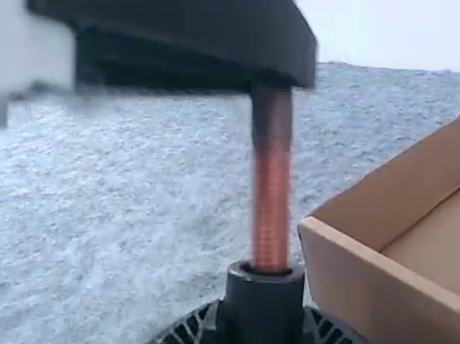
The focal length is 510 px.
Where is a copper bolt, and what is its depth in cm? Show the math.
Pixel: (271, 101)
Edge pixels: (271, 88), (271, 272)
Span in the image = 272 - 88 = 184 px
Physical span ≈ 4.0 cm
Distance = focal length · physical span / span in the image = 510 · 4.0 / 184 = 11.1 cm
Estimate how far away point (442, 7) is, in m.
0.431
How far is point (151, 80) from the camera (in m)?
0.104
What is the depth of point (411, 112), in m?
0.376
